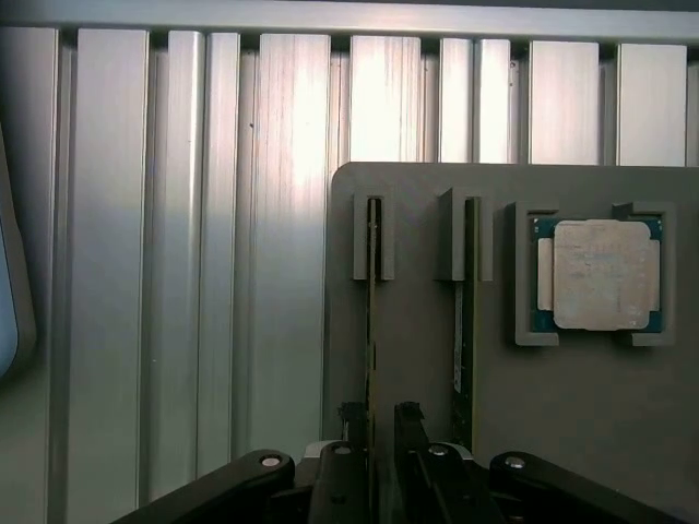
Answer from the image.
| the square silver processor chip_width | 1.7in. |
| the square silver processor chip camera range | 6.6in. |
